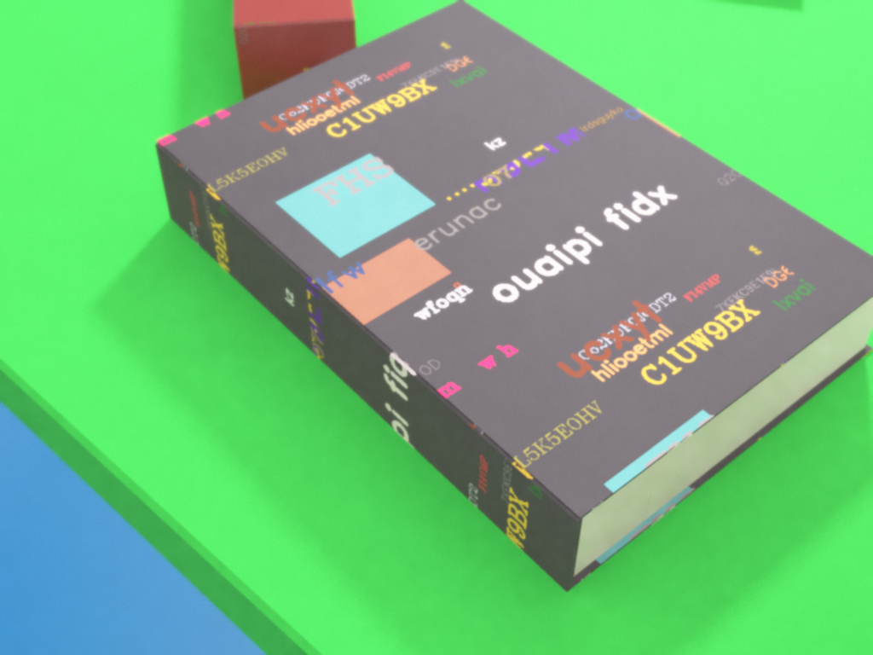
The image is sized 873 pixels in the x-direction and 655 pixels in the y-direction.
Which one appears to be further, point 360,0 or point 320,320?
point 360,0

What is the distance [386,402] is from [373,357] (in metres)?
0.017

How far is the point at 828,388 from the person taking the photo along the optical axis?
1.271 ft

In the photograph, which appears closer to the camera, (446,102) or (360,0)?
(446,102)

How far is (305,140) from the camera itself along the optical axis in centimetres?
41.8

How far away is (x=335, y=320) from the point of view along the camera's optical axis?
14.58 inches

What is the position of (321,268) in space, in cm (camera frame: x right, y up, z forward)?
(-3.5, 1.8, 37.5)

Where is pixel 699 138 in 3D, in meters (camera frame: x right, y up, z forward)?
(0.102, 0.073, 0.475)

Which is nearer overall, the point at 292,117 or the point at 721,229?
the point at 721,229

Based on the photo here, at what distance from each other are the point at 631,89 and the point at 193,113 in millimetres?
176

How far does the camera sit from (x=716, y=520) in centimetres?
35.3

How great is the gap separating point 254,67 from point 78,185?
80mm

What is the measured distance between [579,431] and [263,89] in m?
0.218

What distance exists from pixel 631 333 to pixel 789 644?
0.095 m

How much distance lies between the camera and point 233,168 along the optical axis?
0.408 meters

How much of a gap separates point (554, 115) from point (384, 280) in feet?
0.328

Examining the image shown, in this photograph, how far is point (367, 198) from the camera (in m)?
0.397

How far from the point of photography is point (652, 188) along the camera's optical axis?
1.316ft

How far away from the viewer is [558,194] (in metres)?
0.399

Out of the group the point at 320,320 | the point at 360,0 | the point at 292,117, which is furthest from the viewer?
the point at 360,0

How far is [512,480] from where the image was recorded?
0.329 m

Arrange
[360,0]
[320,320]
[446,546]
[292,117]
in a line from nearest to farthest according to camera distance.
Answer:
[446,546]
[320,320]
[292,117]
[360,0]

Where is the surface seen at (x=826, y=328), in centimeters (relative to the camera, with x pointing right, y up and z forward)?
(11.3, 0.0, 35.8)
